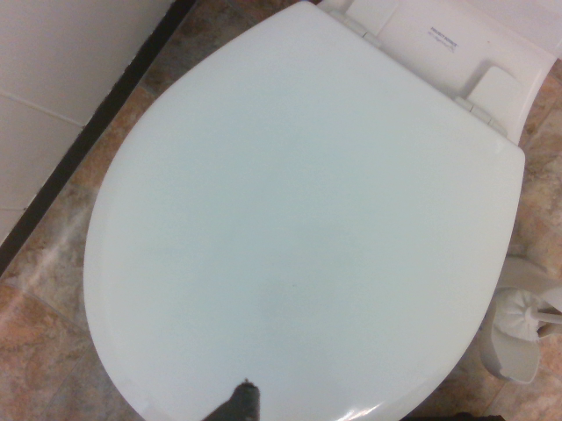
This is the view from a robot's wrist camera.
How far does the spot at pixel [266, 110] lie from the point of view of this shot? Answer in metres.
~0.399 m.
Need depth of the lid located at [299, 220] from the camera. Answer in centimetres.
~38.6 cm.
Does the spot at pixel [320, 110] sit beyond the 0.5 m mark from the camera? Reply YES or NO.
NO.
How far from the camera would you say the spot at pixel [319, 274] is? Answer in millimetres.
~381 mm.
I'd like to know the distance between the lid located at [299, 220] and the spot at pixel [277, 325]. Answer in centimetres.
~7.7 cm.
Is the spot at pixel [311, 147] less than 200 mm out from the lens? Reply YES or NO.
NO.
